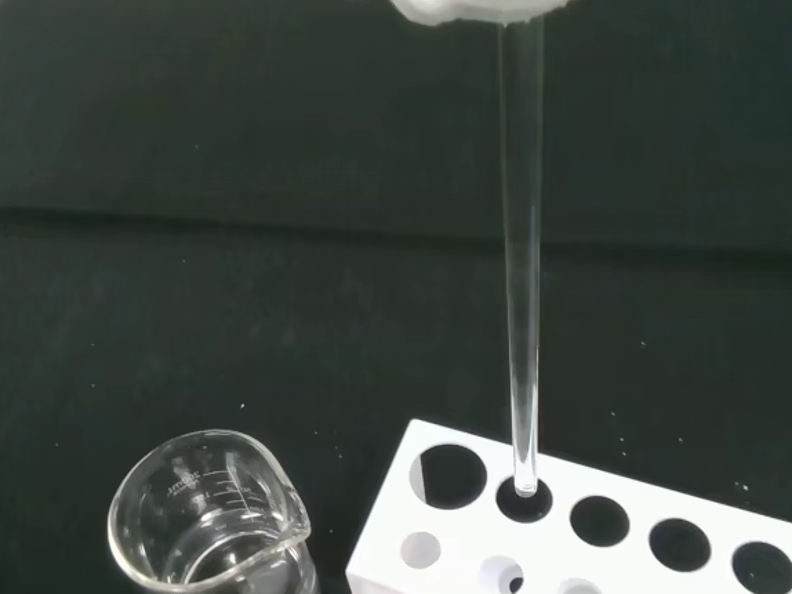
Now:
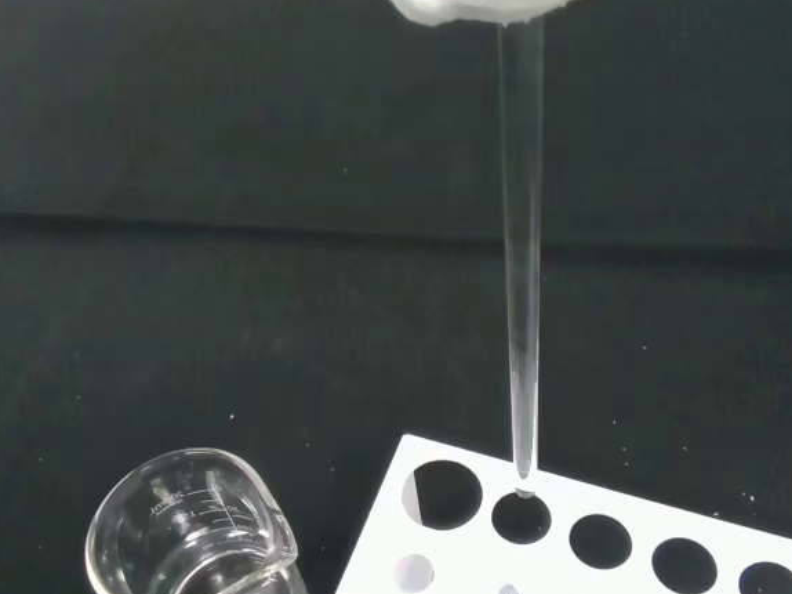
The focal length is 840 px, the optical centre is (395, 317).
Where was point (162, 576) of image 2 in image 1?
[178, 553]
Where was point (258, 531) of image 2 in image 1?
[271, 513]
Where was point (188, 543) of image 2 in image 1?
[203, 523]
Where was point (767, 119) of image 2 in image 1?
[764, 124]
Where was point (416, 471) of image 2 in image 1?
[422, 454]
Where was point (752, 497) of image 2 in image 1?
[745, 487]
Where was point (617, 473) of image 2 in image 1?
[615, 462]
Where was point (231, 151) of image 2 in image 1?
[240, 150]
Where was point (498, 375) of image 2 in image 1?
[501, 367]
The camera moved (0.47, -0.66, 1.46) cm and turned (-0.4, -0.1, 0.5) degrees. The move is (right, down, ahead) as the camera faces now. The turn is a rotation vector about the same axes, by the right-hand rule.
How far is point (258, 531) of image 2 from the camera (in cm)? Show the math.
In image 1: (271, 513)
Lens distortion: small
Corrected for the turn = (271, 513) rotated by (0.4, 0.1, -0.5) degrees = (274, 508)
Disparity in y = 508 - 531 = -23 px
Pixels from centre = 508 - 317 = 191 px
Depth = (focal length * move down - pixels from centre * move ahead) / disparity = (840 * (-0.66) - 191 * 1.46) / (-23) = (-554.4 - 278.86) / (-23) = -833.26 / (-23) = 36.2 cm
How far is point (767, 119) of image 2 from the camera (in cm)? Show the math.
In image 1: (764, 124)
Lens distortion: small
Corrected for the turn = (764, 124) rotated by (0.4, 0.1, -0.5) degrees = (765, 114)
Disparity in y = 114 - 119 = -5 px, too small to triangulate
Depth: about 57.9 cm
